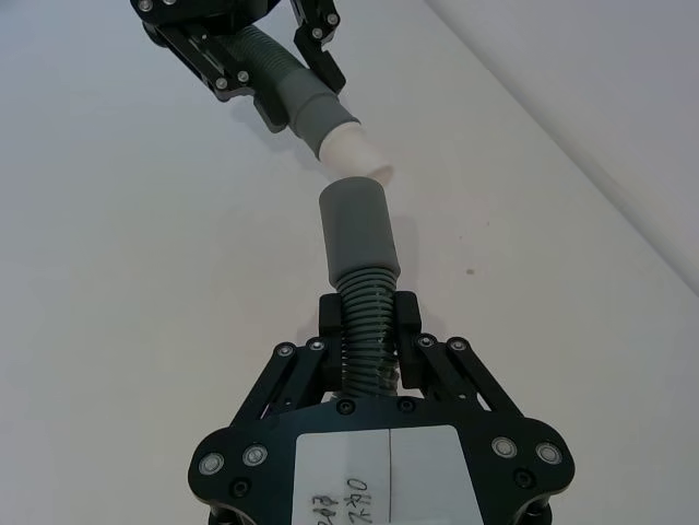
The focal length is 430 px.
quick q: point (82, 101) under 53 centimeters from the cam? Yes.
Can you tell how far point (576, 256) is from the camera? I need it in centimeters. Around 30.6 centimeters.
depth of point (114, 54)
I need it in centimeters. About 35.5 centimeters.
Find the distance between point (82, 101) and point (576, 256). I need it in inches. They're about 15.4 inches apart.
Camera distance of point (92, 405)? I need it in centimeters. 24.0 centimeters or so.
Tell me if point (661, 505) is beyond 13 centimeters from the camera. Yes.
